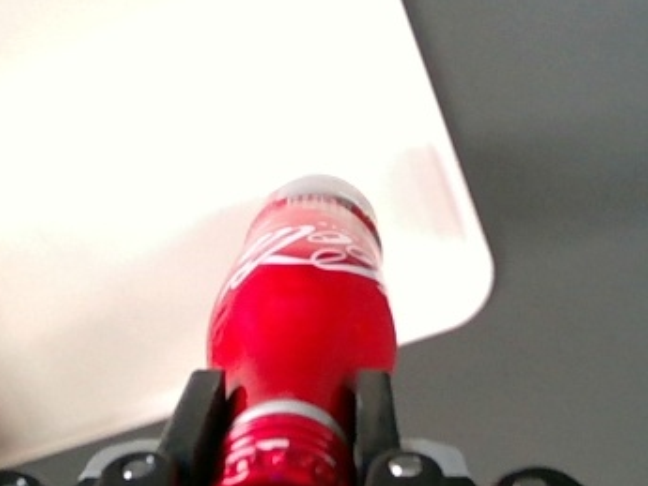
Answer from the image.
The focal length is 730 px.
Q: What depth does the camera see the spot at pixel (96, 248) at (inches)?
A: About 15.5 inches
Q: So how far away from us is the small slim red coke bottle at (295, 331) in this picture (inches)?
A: About 6.2 inches
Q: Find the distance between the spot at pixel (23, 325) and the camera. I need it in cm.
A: About 41.1 centimeters
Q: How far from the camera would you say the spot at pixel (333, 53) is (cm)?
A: About 35.4 centimeters
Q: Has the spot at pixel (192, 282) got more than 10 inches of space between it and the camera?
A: Yes
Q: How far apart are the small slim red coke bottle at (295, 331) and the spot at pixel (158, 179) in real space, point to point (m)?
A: About 0.242 meters
